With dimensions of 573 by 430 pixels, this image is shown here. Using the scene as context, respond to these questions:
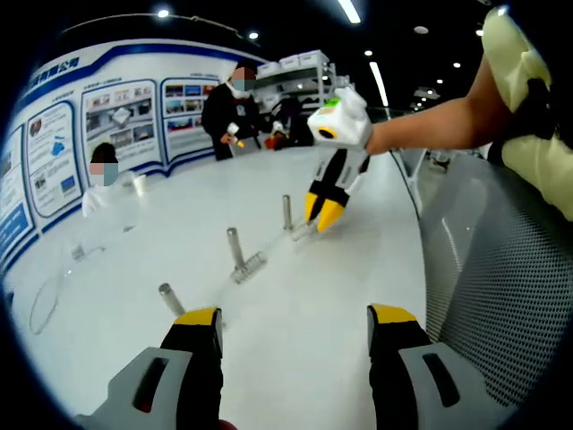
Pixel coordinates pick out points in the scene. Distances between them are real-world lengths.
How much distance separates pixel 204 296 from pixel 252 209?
9.54 inches

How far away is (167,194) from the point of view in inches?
23.30

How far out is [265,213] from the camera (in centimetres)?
38.0

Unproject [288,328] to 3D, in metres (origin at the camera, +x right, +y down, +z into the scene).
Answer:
(-0.002, 0.099, 0.154)

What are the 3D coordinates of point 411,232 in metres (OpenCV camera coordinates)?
(0.206, 0.021, 0.280)

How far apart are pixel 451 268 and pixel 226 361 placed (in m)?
0.285

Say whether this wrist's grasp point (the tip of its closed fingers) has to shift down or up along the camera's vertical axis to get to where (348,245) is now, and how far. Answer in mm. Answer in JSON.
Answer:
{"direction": "up", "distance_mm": 22}

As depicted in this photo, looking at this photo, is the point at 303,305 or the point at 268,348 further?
the point at 303,305

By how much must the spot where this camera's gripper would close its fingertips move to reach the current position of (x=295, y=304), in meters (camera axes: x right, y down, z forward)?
(0.001, 0.026, 0.064)

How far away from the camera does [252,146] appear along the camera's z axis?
5.144 feet

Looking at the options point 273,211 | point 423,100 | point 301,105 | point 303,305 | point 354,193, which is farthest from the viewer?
point 423,100

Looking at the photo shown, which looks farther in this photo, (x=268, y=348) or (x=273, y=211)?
(x=273, y=211)

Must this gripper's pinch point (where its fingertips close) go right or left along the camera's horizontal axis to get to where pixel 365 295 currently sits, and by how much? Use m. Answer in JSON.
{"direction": "right", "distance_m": 0.076}

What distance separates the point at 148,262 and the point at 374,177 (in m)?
0.671

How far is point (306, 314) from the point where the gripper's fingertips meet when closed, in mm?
61

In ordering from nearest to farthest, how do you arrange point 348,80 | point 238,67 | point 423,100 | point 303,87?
point 238,67, point 348,80, point 303,87, point 423,100

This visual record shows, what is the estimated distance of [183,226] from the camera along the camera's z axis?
35.0 cm

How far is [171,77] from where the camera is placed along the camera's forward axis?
145.4 centimetres

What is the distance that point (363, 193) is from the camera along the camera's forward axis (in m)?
0.461

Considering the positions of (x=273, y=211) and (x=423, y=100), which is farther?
(x=423, y=100)

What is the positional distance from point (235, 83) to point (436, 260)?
1712mm

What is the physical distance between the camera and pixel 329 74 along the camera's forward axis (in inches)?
84.07

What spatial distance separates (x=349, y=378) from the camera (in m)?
0.103

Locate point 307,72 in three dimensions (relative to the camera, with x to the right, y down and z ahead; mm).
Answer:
(216, -1950, 1945)

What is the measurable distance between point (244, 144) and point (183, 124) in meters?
1.171

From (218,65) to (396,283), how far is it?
3.135m

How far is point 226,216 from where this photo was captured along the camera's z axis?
1.240ft
